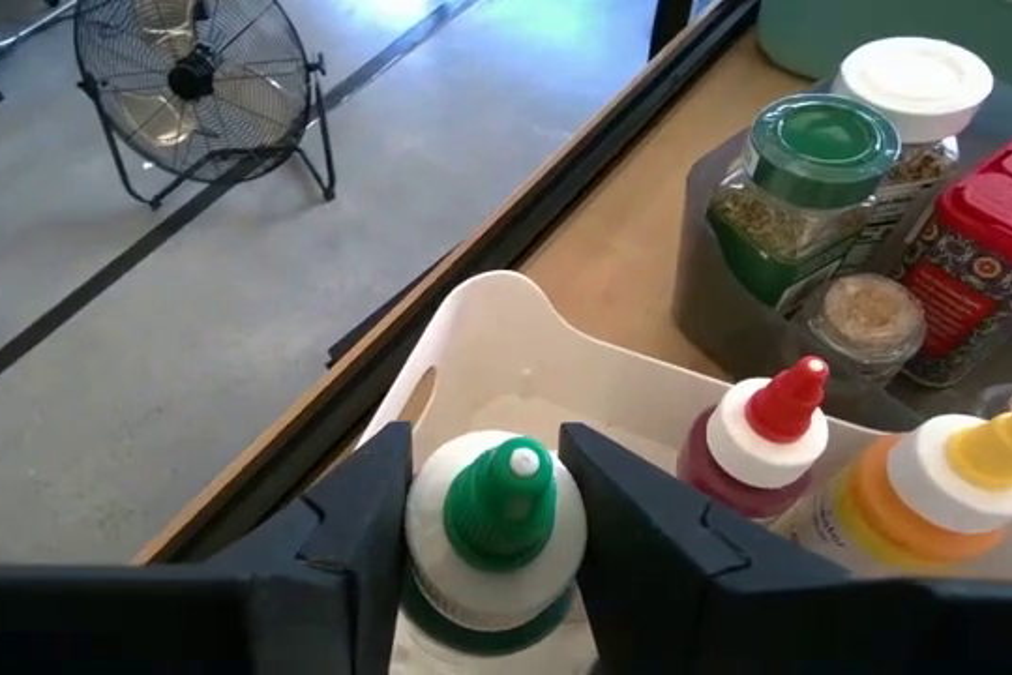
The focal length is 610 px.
How far should the jaws open to grab the green cap @ [499, 507]?
(a) 2.7 centimetres (b) 1.4 centimetres
-> (b)
